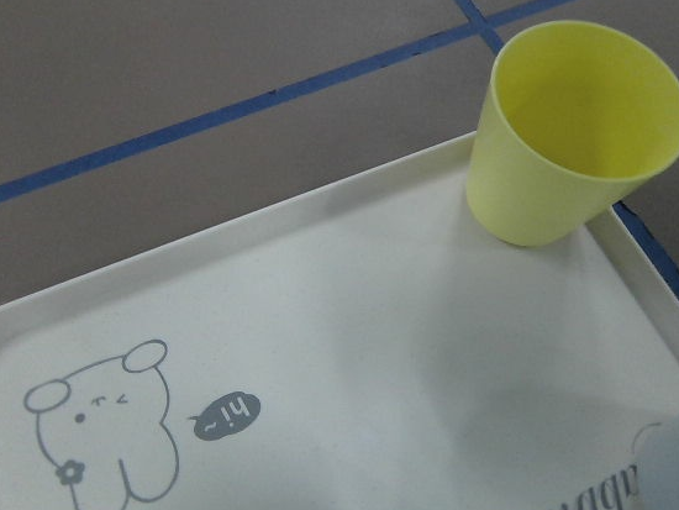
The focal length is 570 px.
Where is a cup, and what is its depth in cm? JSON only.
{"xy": [585, 116], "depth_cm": 26.5}
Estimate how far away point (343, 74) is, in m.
0.325
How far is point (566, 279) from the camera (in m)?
0.276
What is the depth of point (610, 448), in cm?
24.3
